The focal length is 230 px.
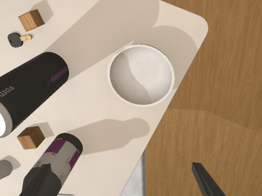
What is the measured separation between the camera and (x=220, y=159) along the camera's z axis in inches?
56.04

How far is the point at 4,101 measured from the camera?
0.696 ft

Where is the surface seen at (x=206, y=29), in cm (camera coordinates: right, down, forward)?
(8.6, -7.8, 26.3)

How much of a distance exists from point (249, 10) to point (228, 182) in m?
1.047

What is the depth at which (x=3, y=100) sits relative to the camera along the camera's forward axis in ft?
0.694

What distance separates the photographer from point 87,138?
383 mm

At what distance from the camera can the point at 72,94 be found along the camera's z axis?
346 millimetres

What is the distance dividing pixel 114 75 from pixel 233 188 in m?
1.519

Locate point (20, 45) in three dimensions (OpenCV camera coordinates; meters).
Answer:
(-0.158, -0.075, 0.320)

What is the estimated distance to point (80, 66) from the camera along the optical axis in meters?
0.320

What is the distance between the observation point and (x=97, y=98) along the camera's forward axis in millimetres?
340

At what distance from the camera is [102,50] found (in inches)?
11.88

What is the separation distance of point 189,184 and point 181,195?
131 millimetres

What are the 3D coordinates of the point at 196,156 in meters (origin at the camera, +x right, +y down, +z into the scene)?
(0.408, 0.363, 1.448)

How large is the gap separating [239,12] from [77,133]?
0.958m

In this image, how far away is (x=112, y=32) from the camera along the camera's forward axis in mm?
287

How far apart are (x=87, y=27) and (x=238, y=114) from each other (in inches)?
45.93
